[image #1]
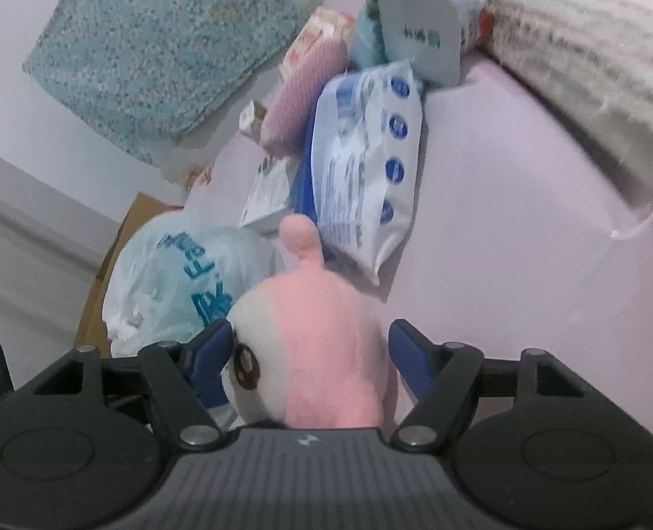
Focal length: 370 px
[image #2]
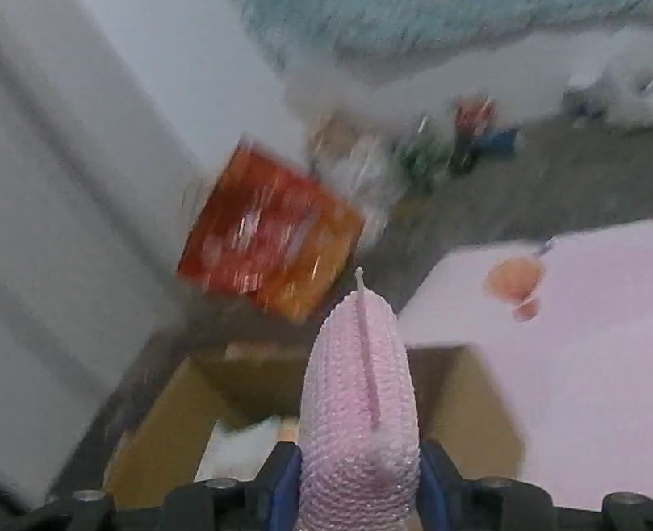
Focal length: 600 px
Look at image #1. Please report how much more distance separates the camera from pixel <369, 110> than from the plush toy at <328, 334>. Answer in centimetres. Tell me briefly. By about 10.5 centimetres.
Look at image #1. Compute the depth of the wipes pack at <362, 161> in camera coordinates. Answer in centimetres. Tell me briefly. About 22.0 centimetres from the camera.
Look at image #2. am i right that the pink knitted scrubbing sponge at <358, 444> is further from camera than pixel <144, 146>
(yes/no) No
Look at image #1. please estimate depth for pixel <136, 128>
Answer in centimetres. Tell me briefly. Somewhere near 175.3 centimetres.
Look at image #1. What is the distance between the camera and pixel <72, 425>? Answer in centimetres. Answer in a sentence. The depth is 5.1 centimetres.
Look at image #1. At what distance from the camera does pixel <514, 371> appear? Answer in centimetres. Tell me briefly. Roughly 8.2 centimetres.
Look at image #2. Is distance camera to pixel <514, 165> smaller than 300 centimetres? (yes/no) Yes
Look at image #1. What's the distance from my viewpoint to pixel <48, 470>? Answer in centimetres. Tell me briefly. 4.0 centimetres.
